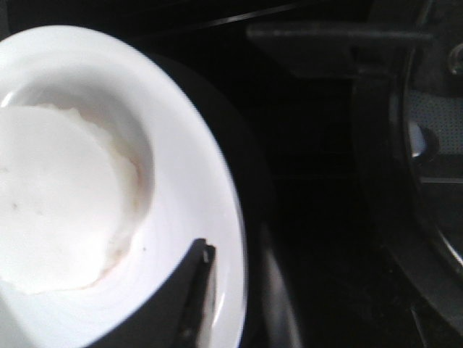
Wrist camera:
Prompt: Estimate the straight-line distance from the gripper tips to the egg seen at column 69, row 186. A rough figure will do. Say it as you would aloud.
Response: Nine centimetres.

